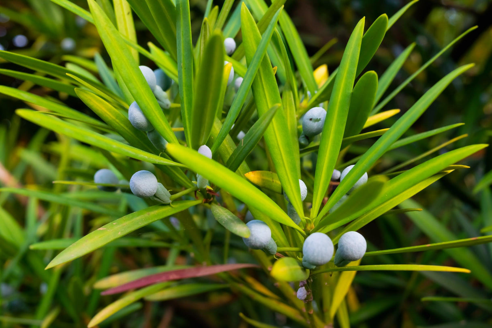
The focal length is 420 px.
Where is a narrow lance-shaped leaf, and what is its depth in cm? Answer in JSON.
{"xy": [278, 121], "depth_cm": 14.6}
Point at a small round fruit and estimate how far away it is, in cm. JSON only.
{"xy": [317, 249], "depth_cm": 12.7}
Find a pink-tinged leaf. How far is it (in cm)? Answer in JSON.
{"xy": [176, 276], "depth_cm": 18.8}
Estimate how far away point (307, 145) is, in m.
0.177
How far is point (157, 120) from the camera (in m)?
0.141
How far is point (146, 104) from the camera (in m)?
0.140
